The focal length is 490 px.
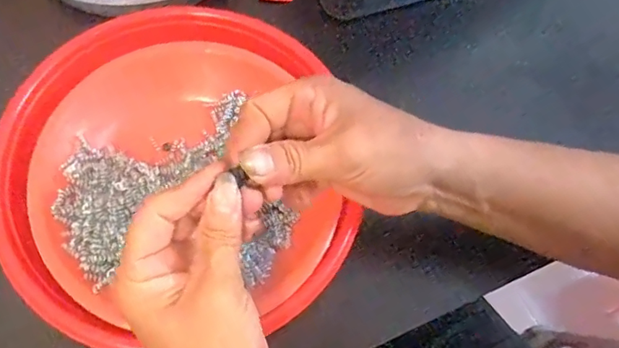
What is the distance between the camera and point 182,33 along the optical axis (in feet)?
1.193

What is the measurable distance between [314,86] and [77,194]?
17.0cm

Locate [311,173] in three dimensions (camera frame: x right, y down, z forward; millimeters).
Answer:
(0, -1, 240)

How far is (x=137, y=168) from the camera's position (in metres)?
0.323

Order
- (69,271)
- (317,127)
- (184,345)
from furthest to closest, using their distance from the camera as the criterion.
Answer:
1. (69,271)
2. (317,127)
3. (184,345)

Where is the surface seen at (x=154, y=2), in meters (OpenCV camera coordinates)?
(-0.123, -0.137, 0.373)

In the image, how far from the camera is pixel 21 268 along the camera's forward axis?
281mm

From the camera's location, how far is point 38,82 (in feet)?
1.082

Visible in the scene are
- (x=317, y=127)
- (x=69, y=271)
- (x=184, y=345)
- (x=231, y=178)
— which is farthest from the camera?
(x=69, y=271)

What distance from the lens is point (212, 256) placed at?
0.216 m

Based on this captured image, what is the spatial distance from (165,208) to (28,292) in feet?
0.409

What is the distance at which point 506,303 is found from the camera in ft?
3.793

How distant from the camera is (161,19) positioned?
0.366 meters

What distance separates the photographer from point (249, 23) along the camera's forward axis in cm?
36.6

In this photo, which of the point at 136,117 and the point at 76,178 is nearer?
the point at 76,178

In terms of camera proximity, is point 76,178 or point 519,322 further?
point 519,322

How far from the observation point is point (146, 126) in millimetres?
339

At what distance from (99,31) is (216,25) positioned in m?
0.092

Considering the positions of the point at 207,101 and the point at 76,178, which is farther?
the point at 207,101

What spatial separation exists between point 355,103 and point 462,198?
7.8 centimetres

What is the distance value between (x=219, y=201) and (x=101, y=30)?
21.5 centimetres

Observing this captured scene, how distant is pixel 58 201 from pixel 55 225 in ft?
0.052

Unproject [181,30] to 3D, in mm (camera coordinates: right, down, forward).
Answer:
(-99, -111, 365)
